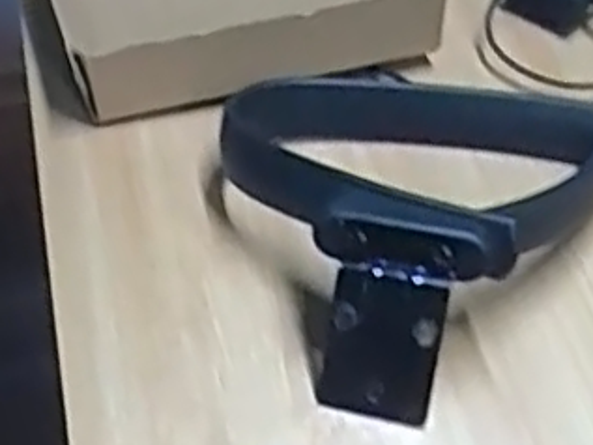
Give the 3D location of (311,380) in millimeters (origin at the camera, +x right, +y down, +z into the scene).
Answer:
(10, 107, 732)

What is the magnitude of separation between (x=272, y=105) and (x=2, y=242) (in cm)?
115.5

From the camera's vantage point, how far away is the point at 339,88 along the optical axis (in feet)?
2.804

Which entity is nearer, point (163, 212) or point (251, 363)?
point (251, 363)

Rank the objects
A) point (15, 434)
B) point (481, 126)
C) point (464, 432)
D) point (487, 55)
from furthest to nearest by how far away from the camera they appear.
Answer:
point (15, 434) > point (487, 55) > point (481, 126) > point (464, 432)

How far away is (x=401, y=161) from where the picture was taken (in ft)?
2.958

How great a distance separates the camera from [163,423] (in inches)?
27.80

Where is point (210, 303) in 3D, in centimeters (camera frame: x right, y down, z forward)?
(-6.4, 6.0, 80.0)

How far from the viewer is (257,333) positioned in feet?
2.528

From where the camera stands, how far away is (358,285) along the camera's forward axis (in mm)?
698

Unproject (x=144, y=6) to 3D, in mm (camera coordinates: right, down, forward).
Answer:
(-153, -217, 1093)

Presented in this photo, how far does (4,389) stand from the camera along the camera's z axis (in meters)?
1.565

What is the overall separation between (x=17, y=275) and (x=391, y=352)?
1200 millimetres

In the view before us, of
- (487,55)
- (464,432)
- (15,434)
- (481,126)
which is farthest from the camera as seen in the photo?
(15,434)

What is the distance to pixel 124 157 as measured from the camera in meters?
0.908

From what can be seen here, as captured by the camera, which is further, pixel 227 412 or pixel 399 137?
pixel 399 137

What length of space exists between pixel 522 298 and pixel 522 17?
342mm

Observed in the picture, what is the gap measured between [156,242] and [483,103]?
0.281 meters

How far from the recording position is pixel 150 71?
0.901m

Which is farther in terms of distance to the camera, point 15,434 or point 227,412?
point 15,434

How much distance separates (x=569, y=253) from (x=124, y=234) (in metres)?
0.347

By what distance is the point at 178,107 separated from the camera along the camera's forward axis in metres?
0.920

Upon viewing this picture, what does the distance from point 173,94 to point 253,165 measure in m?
0.187
